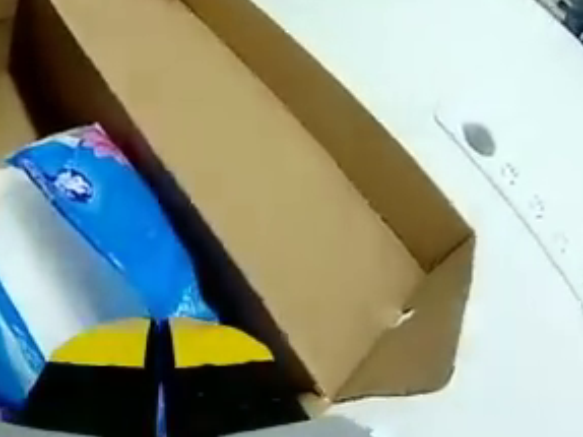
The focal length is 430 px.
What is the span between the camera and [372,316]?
187 millimetres

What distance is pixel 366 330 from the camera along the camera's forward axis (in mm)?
175

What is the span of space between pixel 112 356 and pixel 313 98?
0.234 meters

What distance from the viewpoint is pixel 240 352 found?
0.316ft

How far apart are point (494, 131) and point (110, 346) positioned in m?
0.411

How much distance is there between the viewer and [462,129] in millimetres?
379

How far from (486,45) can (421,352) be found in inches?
19.12

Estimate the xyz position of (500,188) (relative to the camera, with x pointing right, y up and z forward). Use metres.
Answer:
(0.192, 0.017, 0.355)

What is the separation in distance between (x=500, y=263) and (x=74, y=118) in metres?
0.318

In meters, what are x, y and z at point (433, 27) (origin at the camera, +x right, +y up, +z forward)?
(0.188, 0.217, 0.472)

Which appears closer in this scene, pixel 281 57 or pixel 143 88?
pixel 143 88

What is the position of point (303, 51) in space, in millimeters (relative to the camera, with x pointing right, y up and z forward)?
(12, 112, 280)

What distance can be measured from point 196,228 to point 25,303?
6.7 centimetres

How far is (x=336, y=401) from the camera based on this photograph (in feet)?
0.442

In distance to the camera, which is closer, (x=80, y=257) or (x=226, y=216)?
(x=80, y=257)

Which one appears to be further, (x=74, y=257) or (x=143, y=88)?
(x=143, y=88)

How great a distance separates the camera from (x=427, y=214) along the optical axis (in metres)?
0.260

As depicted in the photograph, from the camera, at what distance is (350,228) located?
230 mm

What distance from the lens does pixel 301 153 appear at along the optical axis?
0.256 m

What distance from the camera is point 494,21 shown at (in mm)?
557

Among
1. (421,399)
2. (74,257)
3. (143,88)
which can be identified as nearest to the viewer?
(74,257)

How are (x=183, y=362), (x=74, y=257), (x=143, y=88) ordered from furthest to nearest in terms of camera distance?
(x=143, y=88) > (x=74, y=257) > (x=183, y=362)

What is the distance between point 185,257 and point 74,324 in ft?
0.155
